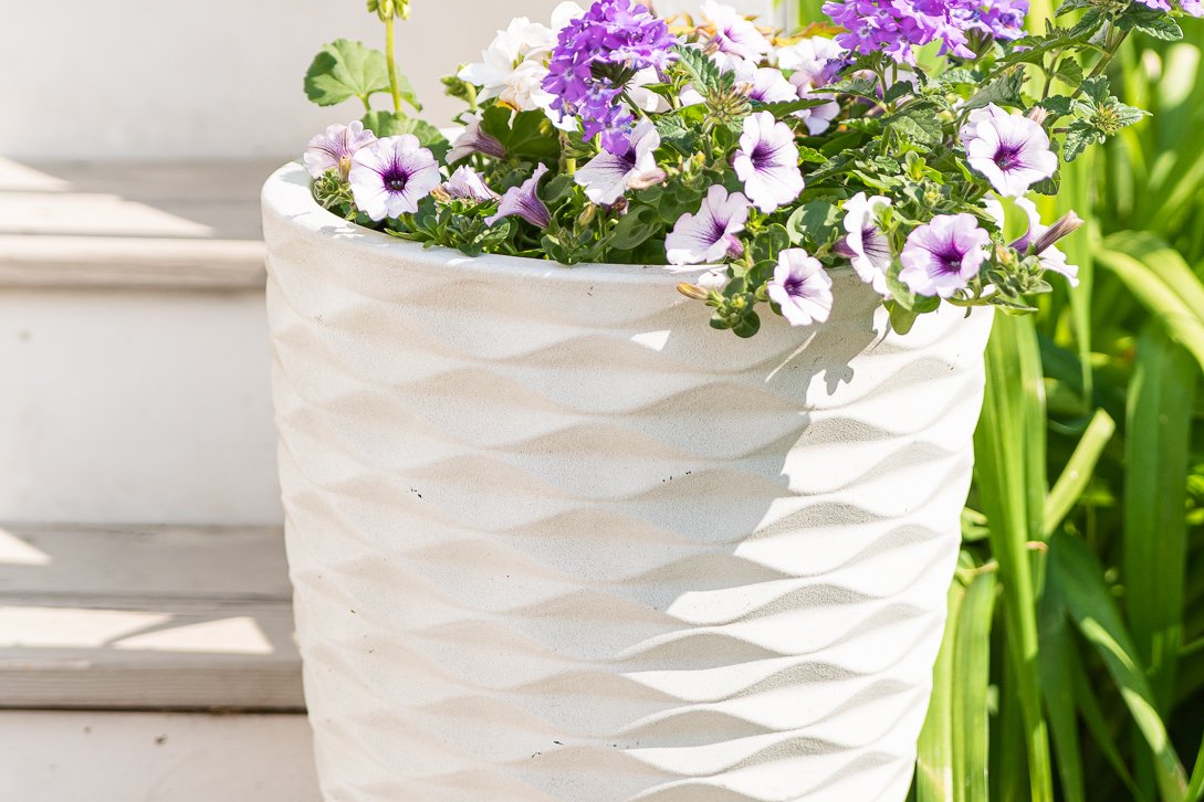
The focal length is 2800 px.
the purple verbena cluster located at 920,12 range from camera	1.49 m
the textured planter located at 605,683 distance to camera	1.51 m
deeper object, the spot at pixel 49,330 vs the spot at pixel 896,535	the spot at pixel 49,330
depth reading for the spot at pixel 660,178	1.50 m
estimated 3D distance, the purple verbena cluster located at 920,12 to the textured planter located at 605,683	0.40 m
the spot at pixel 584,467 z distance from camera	1.48 m
